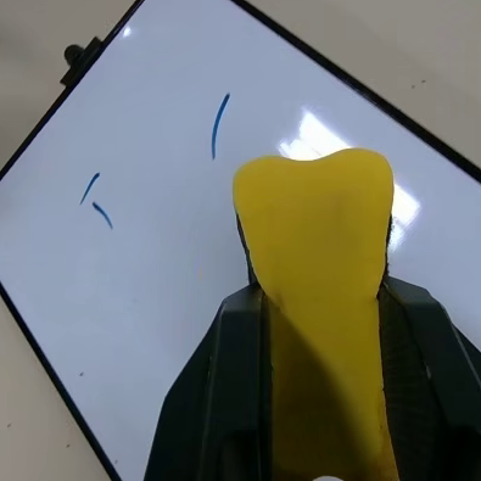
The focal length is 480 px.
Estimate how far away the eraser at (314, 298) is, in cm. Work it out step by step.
True span ~ 6.3 cm
Edges: (312, 159), (318, 476)
Span in pixels = sqrt((318 - 312)**2 + (476 - 159)**2) = 317 px
Depth = focal length * true span / span in pixels = 480 * 6.3 / 317 = 9.5 cm
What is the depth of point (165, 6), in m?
0.251
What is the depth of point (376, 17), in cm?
23.6
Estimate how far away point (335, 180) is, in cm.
10.0
